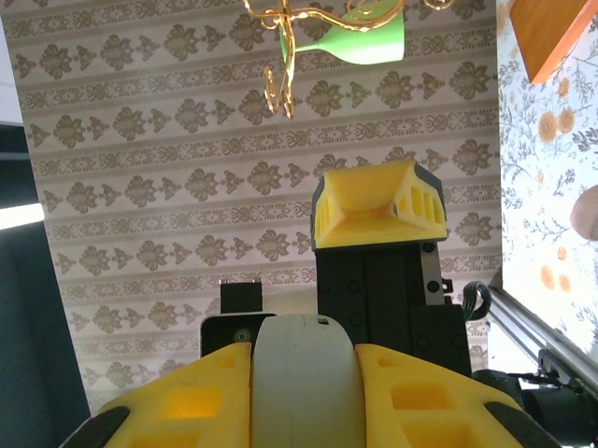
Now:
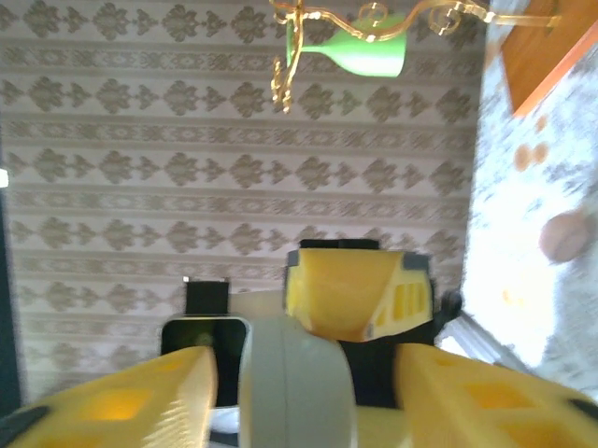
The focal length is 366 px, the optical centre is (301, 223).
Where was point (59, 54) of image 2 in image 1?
[75, 92]
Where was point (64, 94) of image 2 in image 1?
[84, 129]
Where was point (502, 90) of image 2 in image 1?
[518, 56]
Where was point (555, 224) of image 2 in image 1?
[589, 198]
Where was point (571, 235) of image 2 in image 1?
out of view
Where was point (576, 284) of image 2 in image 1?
out of view
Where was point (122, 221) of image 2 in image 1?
[153, 242]
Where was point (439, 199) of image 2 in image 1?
[466, 180]
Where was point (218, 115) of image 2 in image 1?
[229, 126]
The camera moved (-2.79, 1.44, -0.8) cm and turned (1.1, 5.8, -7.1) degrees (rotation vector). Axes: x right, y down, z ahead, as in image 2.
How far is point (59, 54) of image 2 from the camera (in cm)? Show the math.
Match in image 1: (75, 92)
Lens distortion: small
Corrected for the turn = (75, 92) rotated by (-1.1, -5.8, 7.1) degrees = (42, 60)
Shift in x = 42 − 59 = -17 px
Pixels from centre = 42 − 301 = -259 px
Depth = (focal length × move right − pixels from centre × move ahead) / shift = (366 × (-2.79) − (-259) × (-0.8)) / (-17) = (-1021.14 − 207.2) / (-17) = -1228.34 / (-17) = 72.3 cm
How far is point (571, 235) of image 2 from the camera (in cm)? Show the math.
Match in image 1: out of view, so can't triangulate
Depth ≈ 37.3 cm
